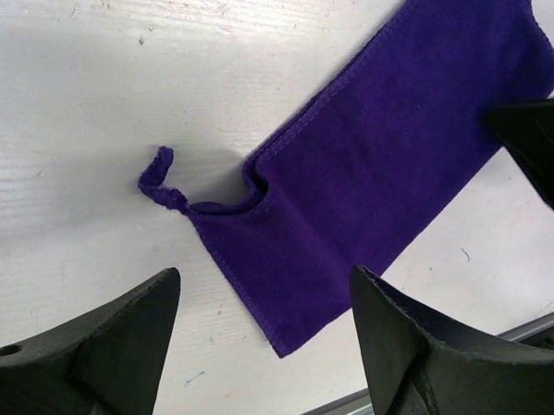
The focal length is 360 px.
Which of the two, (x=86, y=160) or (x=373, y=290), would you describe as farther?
(x=86, y=160)

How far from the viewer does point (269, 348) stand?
0.868 ft

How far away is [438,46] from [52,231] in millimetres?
239

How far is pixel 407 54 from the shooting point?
0.699 feet

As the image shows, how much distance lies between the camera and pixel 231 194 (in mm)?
203

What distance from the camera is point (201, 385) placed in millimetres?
249

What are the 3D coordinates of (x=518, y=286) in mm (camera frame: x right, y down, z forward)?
(279, 91, 406)

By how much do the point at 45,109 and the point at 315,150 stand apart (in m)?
0.133

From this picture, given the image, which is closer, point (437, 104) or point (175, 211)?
point (175, 211)

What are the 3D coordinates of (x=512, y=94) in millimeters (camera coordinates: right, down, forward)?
(172, -82, 257)

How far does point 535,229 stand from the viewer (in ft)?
1.220

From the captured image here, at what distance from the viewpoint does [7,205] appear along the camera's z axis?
159mm

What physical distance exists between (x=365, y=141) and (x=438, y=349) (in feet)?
0.562

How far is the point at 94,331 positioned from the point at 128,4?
0.433 ft

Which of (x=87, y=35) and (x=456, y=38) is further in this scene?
(x=456, y=38)

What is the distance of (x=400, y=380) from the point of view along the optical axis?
8.9cm

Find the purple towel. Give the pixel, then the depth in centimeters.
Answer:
[381,162], 23.5 centimeters

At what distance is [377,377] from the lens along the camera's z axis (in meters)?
0.109
